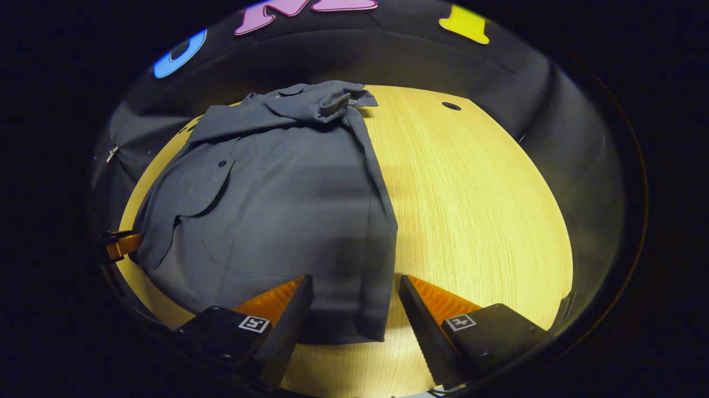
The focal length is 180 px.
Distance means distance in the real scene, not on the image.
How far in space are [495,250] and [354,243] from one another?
6.19 inches

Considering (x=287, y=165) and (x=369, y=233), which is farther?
(x=287, y=165)

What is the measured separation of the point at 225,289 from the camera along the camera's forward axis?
12.2 cm

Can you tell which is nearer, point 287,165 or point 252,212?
point 252,212

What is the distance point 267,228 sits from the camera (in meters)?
0.169

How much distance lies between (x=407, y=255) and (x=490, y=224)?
116mm

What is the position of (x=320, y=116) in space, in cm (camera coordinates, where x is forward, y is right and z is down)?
(24.6, -5.2, -14.4)

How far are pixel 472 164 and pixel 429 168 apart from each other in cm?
8.2

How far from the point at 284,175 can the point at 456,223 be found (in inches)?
8.37

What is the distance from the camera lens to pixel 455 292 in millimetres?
125

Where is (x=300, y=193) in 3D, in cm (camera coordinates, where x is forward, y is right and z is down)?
(19.6, -6.2, -0.8)

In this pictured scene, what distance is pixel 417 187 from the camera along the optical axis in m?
0.202

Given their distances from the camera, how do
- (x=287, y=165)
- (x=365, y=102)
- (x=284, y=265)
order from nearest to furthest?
(x=284, y=265) → (x=287, y=165) → (x=365, y=102)

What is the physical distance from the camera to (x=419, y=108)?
34.8 cm

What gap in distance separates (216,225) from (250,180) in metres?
0.082

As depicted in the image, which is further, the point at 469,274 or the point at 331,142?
the point at 331,142

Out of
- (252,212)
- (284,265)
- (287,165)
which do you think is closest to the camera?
(284,265)

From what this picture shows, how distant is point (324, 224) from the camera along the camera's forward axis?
0.564 ft

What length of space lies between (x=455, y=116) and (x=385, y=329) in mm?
465

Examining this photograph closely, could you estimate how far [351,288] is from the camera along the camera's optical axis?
134 mm

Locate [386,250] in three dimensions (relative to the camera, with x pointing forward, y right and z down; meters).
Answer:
(0.152, 0.029, 0.052)

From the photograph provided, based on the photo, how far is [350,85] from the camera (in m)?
0.371

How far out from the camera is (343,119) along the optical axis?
0.858 feet
